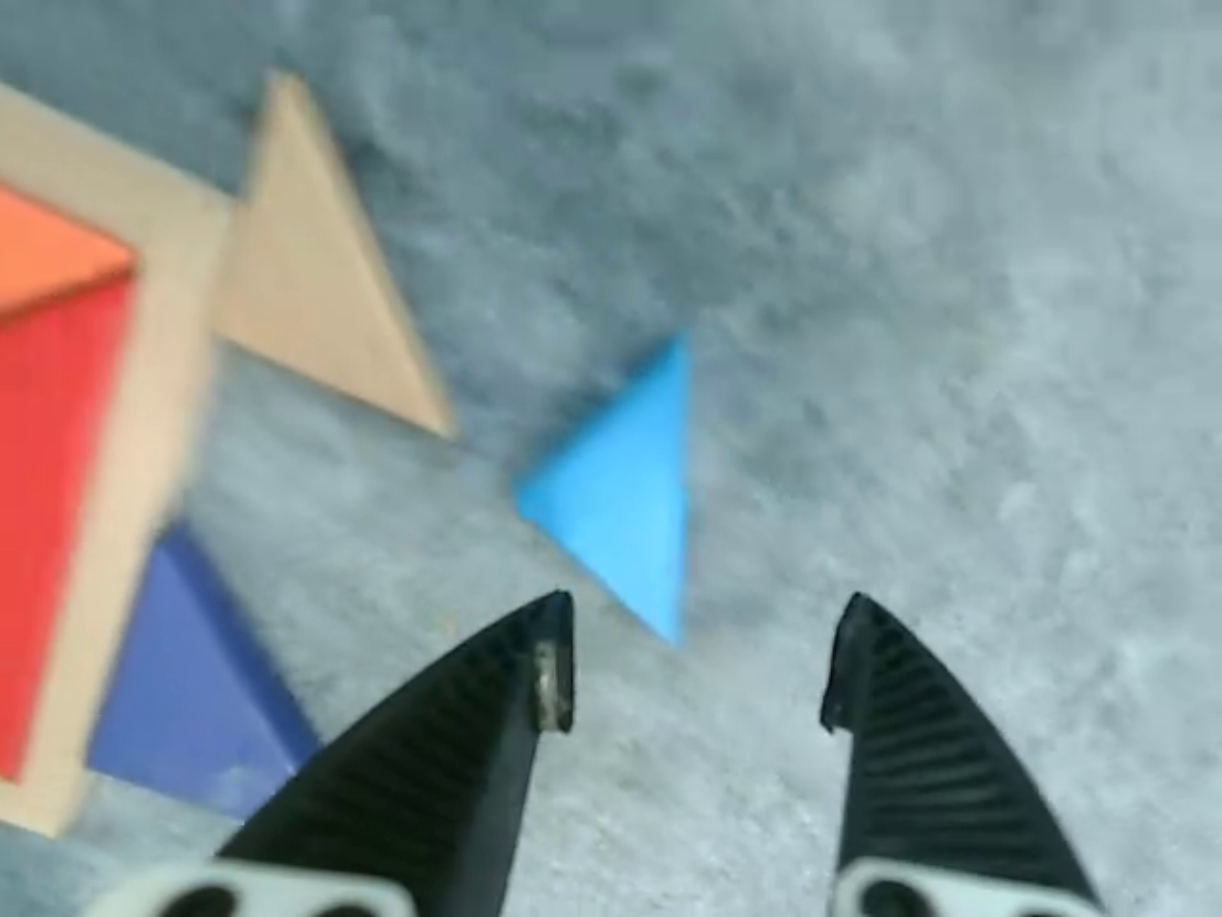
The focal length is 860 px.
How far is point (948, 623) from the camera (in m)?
0.141
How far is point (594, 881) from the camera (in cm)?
16.6
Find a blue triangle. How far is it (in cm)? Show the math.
Pixel: (619, 490)
Edge pixels: (516, 485), (686, 488)
Span in pixels = √((686 - 516)² + (488 - 485)²) = 170 px
Actual span ≈ 2.4 cm
Depth = focal length × actual span / span in pixels = 860 × 2.4 / 170 = 12.1 cm
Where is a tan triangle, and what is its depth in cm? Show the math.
Pixel: (325, 289)
Edge pixels: (217, 318), (379, 246)
Span in pixels = √((379 - 217)² + (318 - 246)²) = 177 px
Actual span ≈ 2.4 cm
Depth = focal length × actual span / span in pixels = 860 × 2.4 / 177 = 11.7 cm
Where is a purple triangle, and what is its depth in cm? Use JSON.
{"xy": [184, 688], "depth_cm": 13.9}
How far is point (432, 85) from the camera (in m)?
0.111
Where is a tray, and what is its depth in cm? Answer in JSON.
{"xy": [161, 383], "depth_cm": 11.8}
